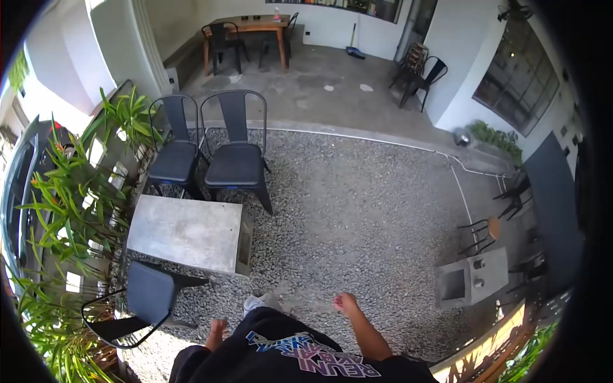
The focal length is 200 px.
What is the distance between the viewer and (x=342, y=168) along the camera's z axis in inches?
69.51

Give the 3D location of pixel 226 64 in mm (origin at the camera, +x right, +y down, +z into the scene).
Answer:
(-850, -1630, 2159)

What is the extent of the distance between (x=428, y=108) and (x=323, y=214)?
1888 millimetres

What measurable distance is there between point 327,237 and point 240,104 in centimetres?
115.7

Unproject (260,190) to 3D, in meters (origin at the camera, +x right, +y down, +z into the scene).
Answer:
(-0.197, 0.031, 1.333)

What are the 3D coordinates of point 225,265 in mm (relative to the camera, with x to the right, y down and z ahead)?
(-332, 408, 923)

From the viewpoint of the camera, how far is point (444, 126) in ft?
5.826

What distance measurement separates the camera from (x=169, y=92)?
191.7 cm

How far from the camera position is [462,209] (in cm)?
162.7

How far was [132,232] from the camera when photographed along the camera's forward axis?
933mm

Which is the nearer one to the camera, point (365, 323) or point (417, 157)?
point (365, 323)

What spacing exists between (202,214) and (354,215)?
3.821 ft

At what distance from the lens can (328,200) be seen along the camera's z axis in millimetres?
1636

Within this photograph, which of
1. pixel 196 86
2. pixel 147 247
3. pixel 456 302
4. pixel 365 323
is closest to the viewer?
pixel 365 323

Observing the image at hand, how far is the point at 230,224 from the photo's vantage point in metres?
1.032

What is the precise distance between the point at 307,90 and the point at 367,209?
1422 millimetres

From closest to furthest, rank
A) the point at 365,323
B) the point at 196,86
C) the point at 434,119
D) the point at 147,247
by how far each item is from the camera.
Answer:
the point at 365,323, the point at 147,247, the point at 434,119, the point at 196,86

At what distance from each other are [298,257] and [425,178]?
61.19 inches

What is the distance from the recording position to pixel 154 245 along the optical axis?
0.963m

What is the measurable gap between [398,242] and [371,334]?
1256mm

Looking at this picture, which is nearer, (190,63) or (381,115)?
(381,115)

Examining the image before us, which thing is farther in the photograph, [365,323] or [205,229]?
[205,229]

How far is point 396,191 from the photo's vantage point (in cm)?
165.6
